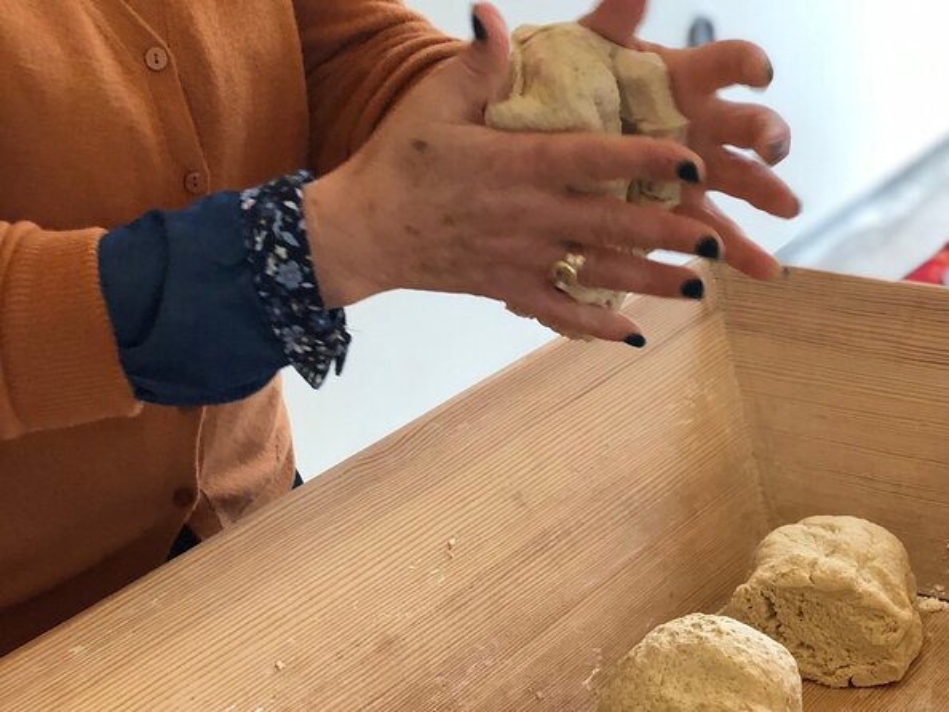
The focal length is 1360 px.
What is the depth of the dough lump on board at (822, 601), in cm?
98.4
